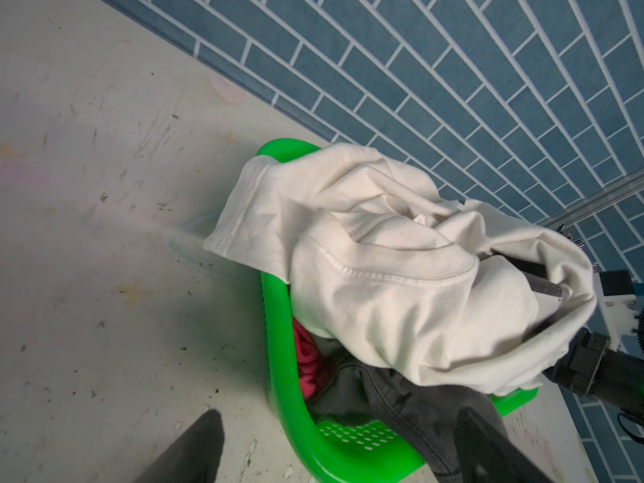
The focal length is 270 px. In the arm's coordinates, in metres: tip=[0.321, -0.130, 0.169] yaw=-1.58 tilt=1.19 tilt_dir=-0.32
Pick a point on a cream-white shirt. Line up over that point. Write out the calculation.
Cream-white shirt: pixel (399, 301)
Spot straight below the gripper: (201, 448)
Gap right in the picture ≈ 0.072 m
Gap up in the picture ≈ 0.075 m
Picture right, in the arm's axes = (cos(yaw), sin(yaw)) = (cos(-1.58), sin(-1.58)) = (-0.009, -1.000)
Picture up, in the arm's axes = (-sin(yaw), cos(yaw)) = (1.000, -0.009)
Move = gap right * picture right + gap up * picture up = 0.072 * (-0.009, -1.000) + 0.075 * (1.000, -0.009) = (0.074, -0.073) m
Target = tip + move = (0.321, -0.130) + (0.074, -0.073) = (0.395, -0.203) m
Distance to move = sqrt(0.074^2 + (-0.073)^2) = 0.104 m
Lined up before moving (within 0.02 m)? 0.104 >= 0.02, so no
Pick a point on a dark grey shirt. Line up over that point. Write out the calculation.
Dark grey shirt: pixel (403, 401)
Spot straight below the gripper: (201, 448)
Gap right in the picture ≈ 0.104 m
Gap up in the picture ≈ 0.024 m
Picture right, in the arm's axes = (cos(yaw), sin(yaw)) = (cos(-1.58), sin(-1.58)) = (-0.009, -1.000)
Picture up, in the arm's axes = (-sin(yaw), cos(yaw)) = (1.000, -0.009)
Move = gap right * picture right + gap up * picture up = 0.104 * (-0.009, -1.000) + 0.024 * (1.000, -0.009) = (0.023, -0.104) m
Target = tip + move = (0.321, -0.130) + (0.023, -0.104) = (0.344, -0.234) m
Distance to move = sqrt(0.023^2 + (-0.104)^2) = 0.107 m
Lined up before moving (within 0.02 m)? 0.107 >= 0.02, so no
